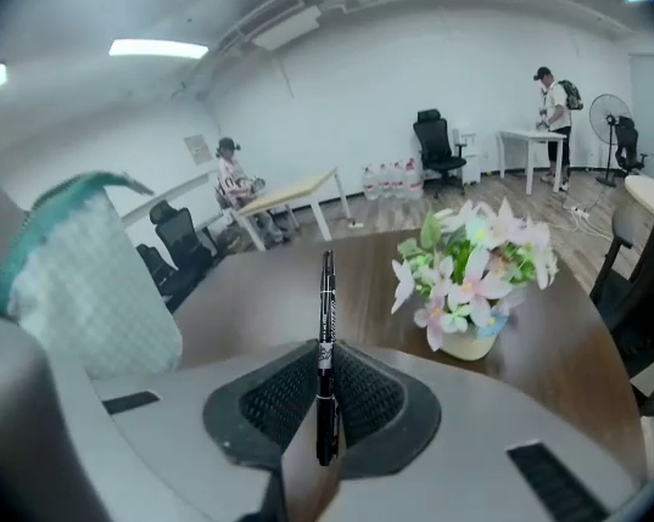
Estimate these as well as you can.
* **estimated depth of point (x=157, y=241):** 220.6 cm
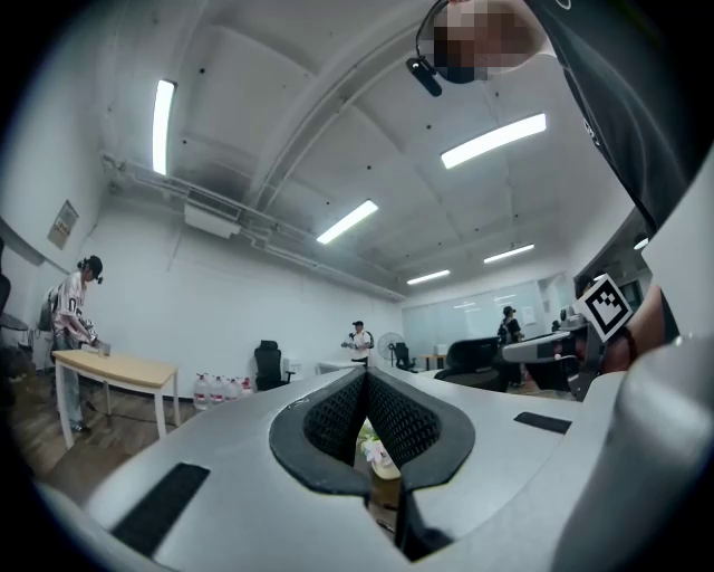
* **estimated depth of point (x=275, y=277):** 327.8 cm
